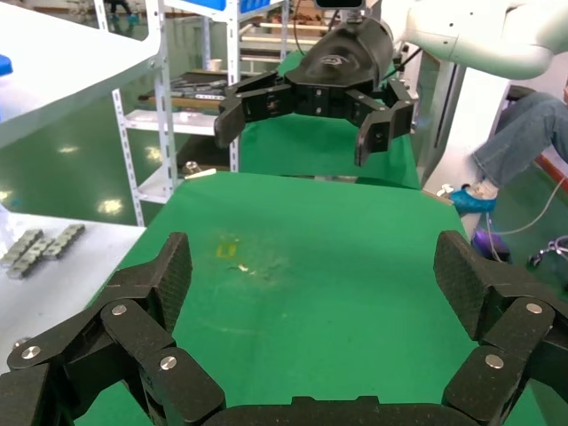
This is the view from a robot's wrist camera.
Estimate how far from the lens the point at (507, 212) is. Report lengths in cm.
247.0 cm
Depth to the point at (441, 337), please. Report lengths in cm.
52.6 cm
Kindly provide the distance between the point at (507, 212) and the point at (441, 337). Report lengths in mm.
2301 mm
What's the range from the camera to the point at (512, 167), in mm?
1774 mm
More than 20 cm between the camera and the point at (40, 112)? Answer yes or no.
Yes
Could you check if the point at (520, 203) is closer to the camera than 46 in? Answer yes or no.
No
